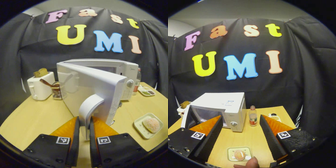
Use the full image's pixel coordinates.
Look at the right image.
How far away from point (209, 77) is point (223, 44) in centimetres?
44.7

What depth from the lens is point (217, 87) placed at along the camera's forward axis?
2.429ft

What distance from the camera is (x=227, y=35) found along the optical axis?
0.645m

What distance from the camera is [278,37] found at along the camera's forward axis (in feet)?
2.239

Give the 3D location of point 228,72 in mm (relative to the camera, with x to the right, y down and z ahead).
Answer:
(-237, -129, 721)

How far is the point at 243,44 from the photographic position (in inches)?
26.86

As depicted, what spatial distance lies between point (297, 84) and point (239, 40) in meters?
0.827

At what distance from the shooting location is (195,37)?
568mm

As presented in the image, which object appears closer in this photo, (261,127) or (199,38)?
(261,127)

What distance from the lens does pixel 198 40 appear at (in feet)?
1.941

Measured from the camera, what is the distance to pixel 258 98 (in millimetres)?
782

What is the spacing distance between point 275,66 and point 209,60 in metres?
0.709

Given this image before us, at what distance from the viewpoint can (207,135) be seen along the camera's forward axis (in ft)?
0.199

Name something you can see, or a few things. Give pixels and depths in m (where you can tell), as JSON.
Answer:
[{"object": "table", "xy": [243, 140], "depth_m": 0.352}, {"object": "food", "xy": [239, 154]}]

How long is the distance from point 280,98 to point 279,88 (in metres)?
0.129

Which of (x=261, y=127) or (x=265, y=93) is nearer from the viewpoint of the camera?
(x=261, y=127)

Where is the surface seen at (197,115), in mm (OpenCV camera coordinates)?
(-434, 297, 436)
